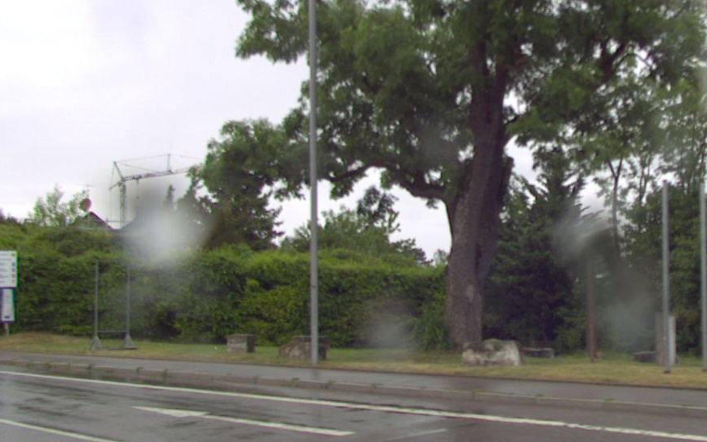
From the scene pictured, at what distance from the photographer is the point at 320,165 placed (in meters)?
20.4

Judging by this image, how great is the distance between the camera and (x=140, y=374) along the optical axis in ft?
59.3

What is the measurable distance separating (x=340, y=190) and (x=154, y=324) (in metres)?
10.7

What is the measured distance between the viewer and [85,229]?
3642cm

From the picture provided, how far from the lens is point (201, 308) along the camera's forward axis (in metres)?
31.4

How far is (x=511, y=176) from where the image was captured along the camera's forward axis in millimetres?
20323

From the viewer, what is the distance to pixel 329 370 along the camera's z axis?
52.1 feet

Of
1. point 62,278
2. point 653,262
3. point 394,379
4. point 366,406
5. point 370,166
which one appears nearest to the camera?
point 366,406

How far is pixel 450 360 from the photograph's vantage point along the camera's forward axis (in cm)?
1748

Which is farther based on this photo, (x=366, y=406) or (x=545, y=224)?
(x=545, y=224)

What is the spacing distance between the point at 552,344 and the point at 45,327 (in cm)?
2439

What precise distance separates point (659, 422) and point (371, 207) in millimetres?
13748

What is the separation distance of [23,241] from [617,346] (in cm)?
2500

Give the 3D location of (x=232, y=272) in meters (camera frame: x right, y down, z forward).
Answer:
(-4.54, 1.97, 32.04)

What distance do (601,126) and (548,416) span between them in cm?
816

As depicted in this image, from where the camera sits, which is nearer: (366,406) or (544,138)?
(366,406)

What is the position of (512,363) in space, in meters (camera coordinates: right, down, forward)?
(2.94, 2.53, 14.52)

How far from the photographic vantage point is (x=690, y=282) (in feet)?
102

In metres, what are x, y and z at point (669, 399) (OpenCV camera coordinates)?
(3.99, 2.18, 9.65)

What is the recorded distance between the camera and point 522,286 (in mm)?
40772

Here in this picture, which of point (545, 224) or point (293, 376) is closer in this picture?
point (293, 376)

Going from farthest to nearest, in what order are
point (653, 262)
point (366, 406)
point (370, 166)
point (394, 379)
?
point (653, 262), point (370, 166), point (394, 379), point (366, 406)

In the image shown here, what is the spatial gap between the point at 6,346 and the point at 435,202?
15907 millimetres
